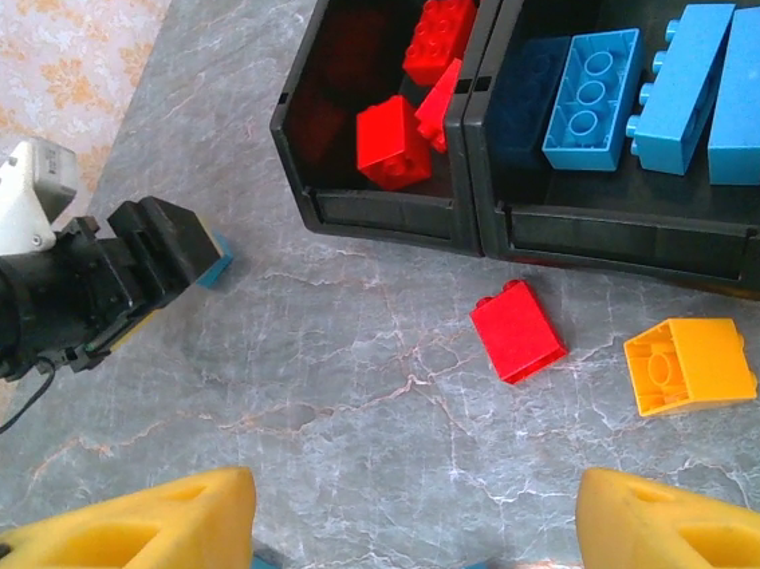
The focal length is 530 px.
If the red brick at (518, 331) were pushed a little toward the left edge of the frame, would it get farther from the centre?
no
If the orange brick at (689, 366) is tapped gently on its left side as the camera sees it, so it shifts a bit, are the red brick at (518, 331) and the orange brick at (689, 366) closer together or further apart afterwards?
further apart
